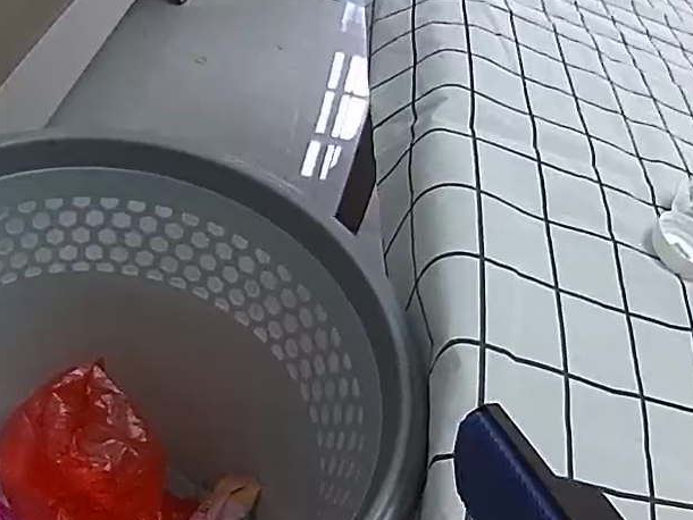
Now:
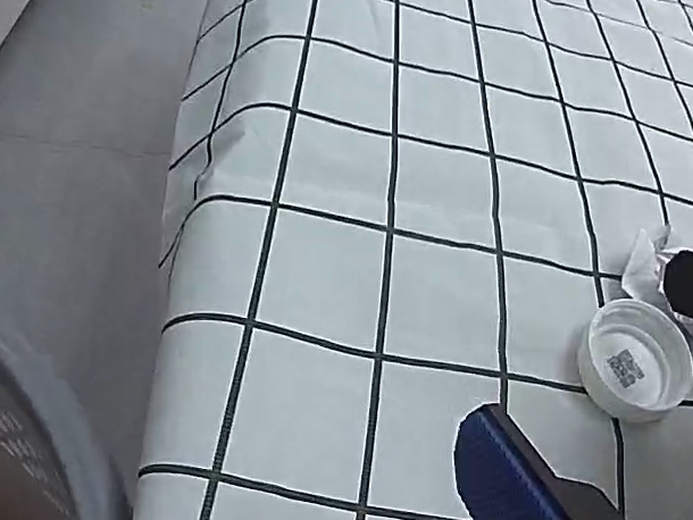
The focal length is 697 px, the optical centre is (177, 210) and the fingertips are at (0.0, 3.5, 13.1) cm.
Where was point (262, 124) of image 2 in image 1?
[456, 94]
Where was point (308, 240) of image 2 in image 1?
[496, 159]
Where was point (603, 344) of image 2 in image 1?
[665, 236]
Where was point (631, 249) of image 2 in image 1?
[674, 194]
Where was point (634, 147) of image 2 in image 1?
[670, 146]
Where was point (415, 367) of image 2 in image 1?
[570, 230]
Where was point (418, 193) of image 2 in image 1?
[550, 147]
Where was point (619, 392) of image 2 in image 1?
[680, 255]
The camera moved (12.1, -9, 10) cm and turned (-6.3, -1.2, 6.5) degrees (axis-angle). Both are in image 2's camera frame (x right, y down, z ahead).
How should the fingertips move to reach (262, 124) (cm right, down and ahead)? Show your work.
Match in image 1: (456, 94)
Lens distortion: too large to triangulate
Depth by eye ≈ 25.0 cm
Right of the camera = (x − centre x) × depth ÷ focal length = (262 − 177) × 25.0 ÷ 697 = 3.0 cm
Down from the camera = (y − centre y) × depth ÷ focal length = (124 − 210) × 25.0 ÷ 697 = -3.1 cm
Offset = (right, down, depth) − fingertips = (3.0, -3.1, 25.0) − (0.0, 3.5, 13.1) = (3.0, -6.6, 11.9) cm
Would closing now pinch that exact spot? no
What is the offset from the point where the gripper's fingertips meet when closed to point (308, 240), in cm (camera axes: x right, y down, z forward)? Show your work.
Match in image 1: (496, 159)
Lens distortion: too large to triangulate
Depth by eye ≈ 21.7 cm
Right of the camera = (x − centre x) × depth ÷ focal length = (308 − 177) × 21.7 ÷ 697 = 4.1 cm
Down from the camera = (y − centre y) × depth ÷ focal length = (240 − 210) × 21.7 ÷ 697 = 0.9 cm
Offset = (right, down, depth) − fingertips = (4.1, 0.9, 21.7) − (0.0, 3.5, 13.1) = (4.1, -2.6, 8.6) cm
Would closing now pinch that exact spot? no
